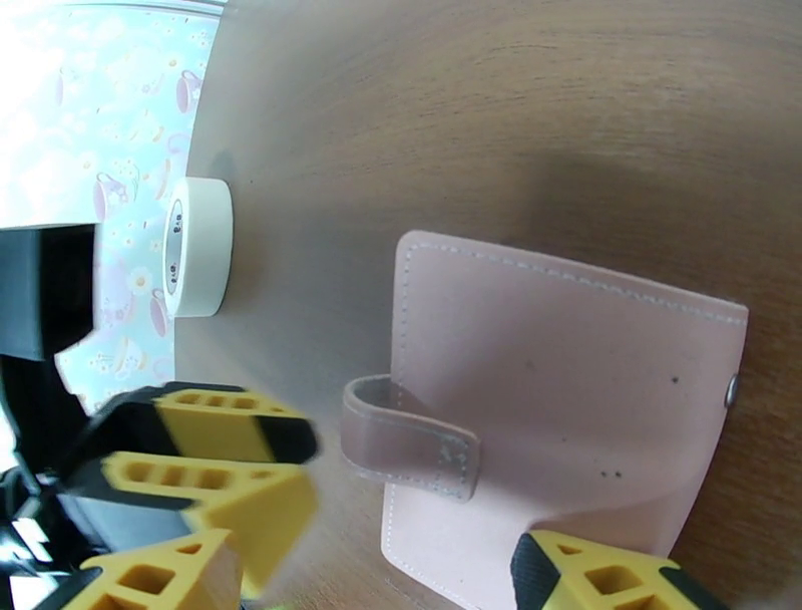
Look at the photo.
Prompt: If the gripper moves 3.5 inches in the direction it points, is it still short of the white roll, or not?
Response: Yes

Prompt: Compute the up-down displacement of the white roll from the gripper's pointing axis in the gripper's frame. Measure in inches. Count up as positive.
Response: 1.0

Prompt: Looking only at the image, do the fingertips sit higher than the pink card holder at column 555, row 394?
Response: No

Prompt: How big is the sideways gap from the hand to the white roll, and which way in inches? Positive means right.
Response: -5.6

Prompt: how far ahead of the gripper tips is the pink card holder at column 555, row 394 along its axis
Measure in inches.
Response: 0.7

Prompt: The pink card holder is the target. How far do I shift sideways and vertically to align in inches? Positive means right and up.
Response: [1.4, 1.2]

